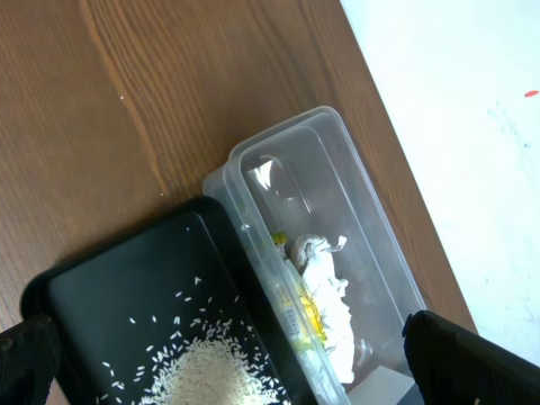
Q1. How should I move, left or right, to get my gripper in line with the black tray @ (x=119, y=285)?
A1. left

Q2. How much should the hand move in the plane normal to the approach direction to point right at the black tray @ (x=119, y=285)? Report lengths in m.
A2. left by 0.100 metres, down by 0.144 metres

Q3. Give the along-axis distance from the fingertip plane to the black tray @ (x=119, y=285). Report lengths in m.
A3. 0.198 metres

